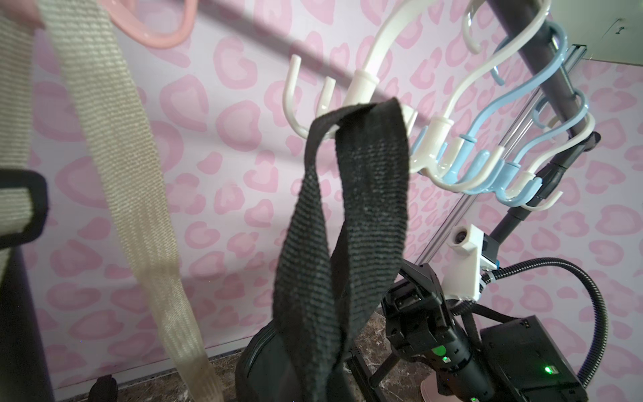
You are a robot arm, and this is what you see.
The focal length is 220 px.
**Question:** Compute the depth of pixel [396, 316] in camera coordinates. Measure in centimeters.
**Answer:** 26.8 cm.

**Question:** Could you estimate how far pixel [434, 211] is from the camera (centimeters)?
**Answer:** Pixel [434, 211] sits about 76.2 cm away.

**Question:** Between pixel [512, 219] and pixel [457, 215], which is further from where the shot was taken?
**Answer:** pixel [457, 215]

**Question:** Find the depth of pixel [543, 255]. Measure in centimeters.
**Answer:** It's about 64.6 cm away.

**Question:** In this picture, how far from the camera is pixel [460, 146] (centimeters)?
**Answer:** 19.0 cm or so.

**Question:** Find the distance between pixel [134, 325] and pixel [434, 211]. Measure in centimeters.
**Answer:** The distance is about 84.0 cm.

